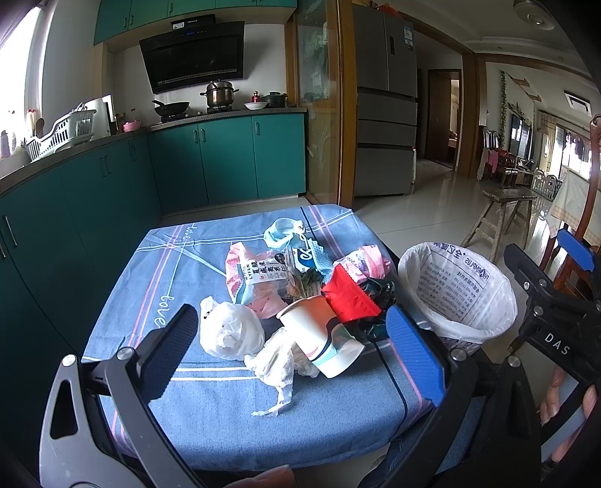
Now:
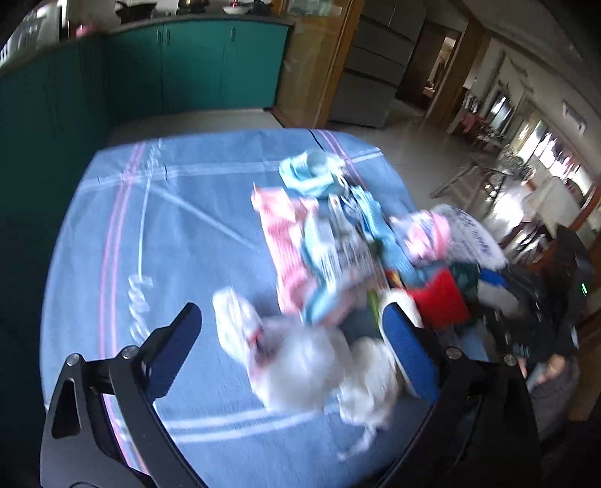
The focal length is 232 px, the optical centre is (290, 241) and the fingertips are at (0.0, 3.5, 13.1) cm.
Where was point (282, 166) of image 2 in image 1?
[265, 233]
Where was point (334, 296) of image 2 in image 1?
[251, 289]
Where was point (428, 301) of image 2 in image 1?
[328, 300]
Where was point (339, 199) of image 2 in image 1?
[298, 250]
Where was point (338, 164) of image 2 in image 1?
[298, 225]
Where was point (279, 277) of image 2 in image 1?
[227, 284]
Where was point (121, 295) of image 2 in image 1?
[154, 305]
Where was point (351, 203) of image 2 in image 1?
[307, 251]
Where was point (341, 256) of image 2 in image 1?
[254, 266]
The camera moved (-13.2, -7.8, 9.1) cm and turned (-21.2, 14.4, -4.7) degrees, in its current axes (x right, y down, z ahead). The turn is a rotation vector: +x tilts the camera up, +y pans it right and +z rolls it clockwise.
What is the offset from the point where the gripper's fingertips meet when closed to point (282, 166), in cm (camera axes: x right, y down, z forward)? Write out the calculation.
Same point in image 1: (265, 233)
Lens distortion: small
Corrected for the turn = (265, 233) rotated by (21.2, -14.4, 4.7) degrees = (202, 132)
Disparity in x = 202 − 282 = -80 px
Pixels from centre = 202 − 290 = -88 px
Depth = (focal length × move right − pixels from centre × move ahead) / disparity = (232 × (-13.2) − (-88) × 9.1) / (-80) = (-3062.4 − (-800.8)) / (-80) = -2261.6 / (-80) = 28.3 cm
Right of the camera ≈ -1.0 cm
Down from the camera ≈ -9.6 cm
From the fingertips = (right, down, depth) − fingertips = (-1.0, -9.6, 28.3) − (0.0, 3.5, 13.1) = (-1.0, -13.1, 15.2) cm
Would closing now pinch that exact spot? no
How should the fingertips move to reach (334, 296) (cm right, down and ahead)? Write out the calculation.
Same point in image 1: (251, 289)
Lens distortion: small
Corrected for the turn = (251, 289) rotated by (21.2, -14.4, 4.7) degrees = (186, 196)
Disparity in x = 186 − 334 = -148 px
Pixels from centre = 186 − 290 = -104 px
Depth = (focal length × move right − pixels from centre × move ahead) / disparity = (232 × (-13.2) − (-104) × 9.1) / (-148) = (-3062.4 − (-946.4)) / (-148) = -2116 / (-148) = 14.3 cm
Right of the camera = (x − centre x) × depth / focal length = (334 − 290) × 14.3 / 232 = 2.7 cm
Down from the camera = (y − centre y) × depth / focal length = (296 − 241) × 14.3 / 232 = 3.4 cm
From the fingertips = (right, down, depth) − fingertips = (2.7, 3.4, 14.3) − (0.0, 3.5, 13.1) = (2.7, -0.1, 1.2) cm
Would closing now pinch that exact spot? maybe
